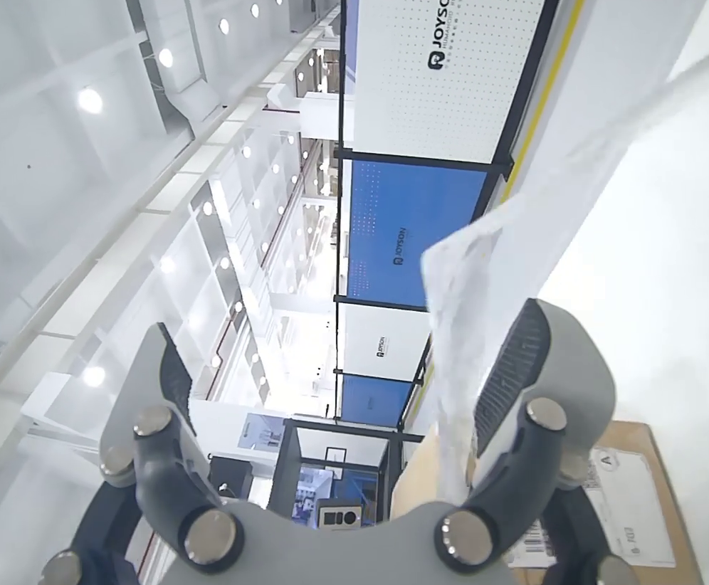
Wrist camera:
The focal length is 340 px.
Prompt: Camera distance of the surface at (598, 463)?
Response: 9.5 inches

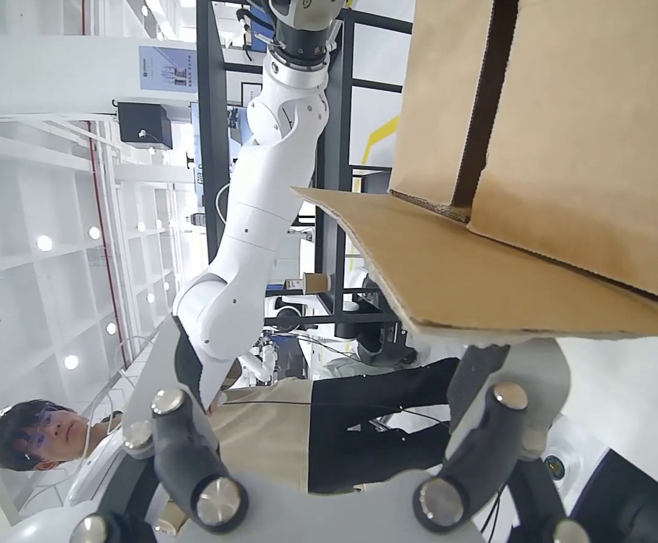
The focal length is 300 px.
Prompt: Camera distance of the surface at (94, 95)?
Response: 113.8 inches

